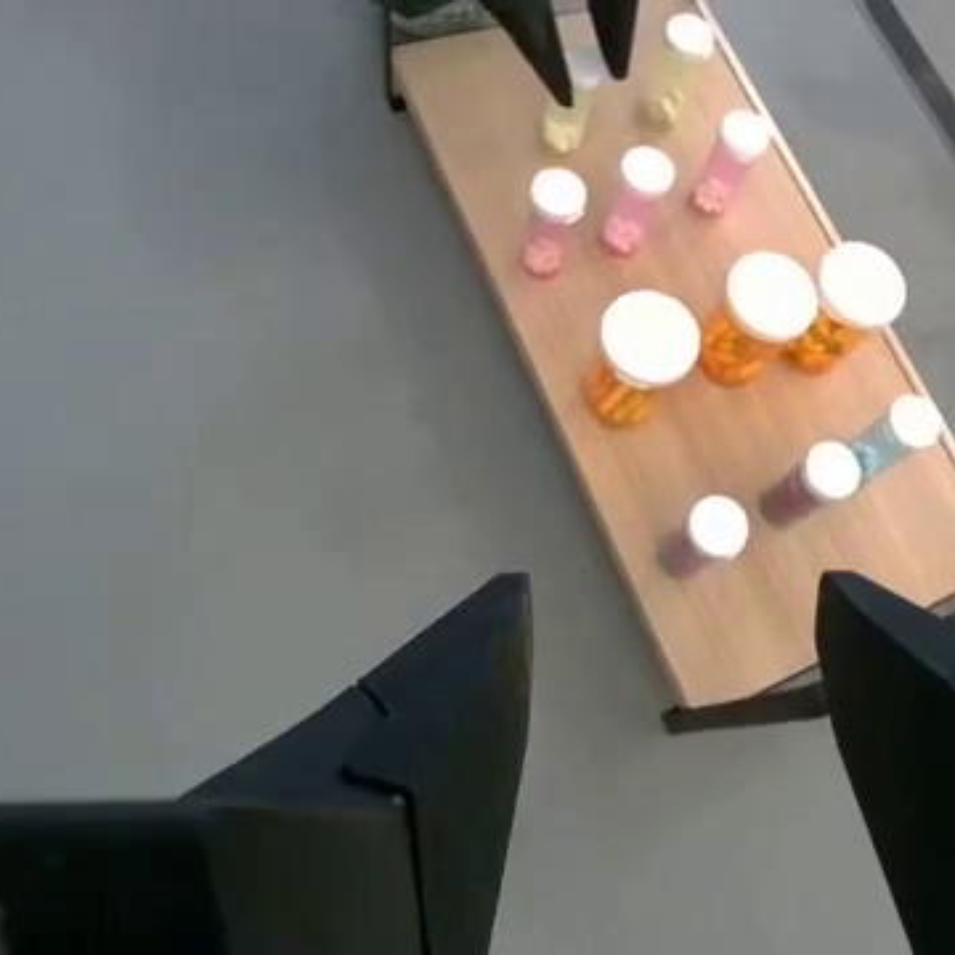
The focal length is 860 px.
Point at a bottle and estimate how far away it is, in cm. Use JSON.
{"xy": [767, 309], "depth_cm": 39.2}
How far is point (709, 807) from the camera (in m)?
0.429
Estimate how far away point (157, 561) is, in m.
0.411
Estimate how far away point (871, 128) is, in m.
1.683
